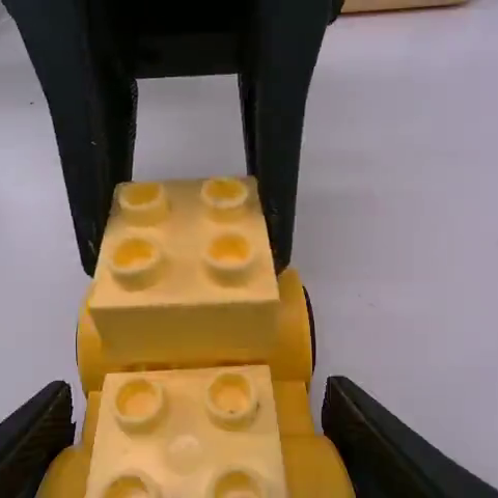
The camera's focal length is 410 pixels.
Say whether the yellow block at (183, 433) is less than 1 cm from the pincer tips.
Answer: no
